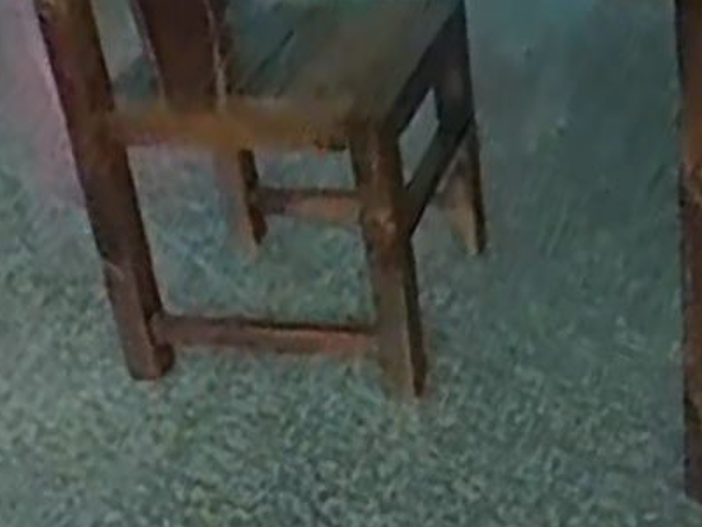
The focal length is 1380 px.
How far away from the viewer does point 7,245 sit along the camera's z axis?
8.086 feet

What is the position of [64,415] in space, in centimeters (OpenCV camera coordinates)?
(-39.4, 20.9, 196.1)

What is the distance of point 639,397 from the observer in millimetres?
1833

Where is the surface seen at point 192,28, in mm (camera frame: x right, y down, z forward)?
(-232, -345, 2053)

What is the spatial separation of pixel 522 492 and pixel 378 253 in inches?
14.05

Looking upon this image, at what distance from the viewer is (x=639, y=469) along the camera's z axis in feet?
5.547

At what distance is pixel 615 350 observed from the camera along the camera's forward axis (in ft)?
6.278

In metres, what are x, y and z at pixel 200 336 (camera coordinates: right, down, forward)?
(-0.210, 0.103, 1.987)

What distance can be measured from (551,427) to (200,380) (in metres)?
0.504

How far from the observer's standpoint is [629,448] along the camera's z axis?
1738mm

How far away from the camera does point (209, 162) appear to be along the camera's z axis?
2251mm

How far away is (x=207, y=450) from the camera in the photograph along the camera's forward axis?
5.980 ft

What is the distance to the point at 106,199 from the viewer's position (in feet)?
6.162

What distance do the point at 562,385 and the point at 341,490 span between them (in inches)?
14.62

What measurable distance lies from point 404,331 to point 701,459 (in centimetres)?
46.2

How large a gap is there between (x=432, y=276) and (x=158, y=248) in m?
0.480

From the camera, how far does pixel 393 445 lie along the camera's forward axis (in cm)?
176.2

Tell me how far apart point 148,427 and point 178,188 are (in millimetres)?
548
